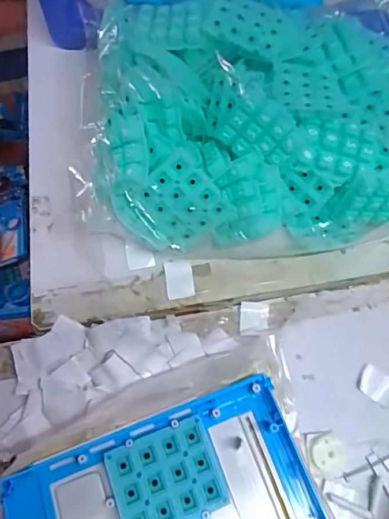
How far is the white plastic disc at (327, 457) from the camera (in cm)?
28.1
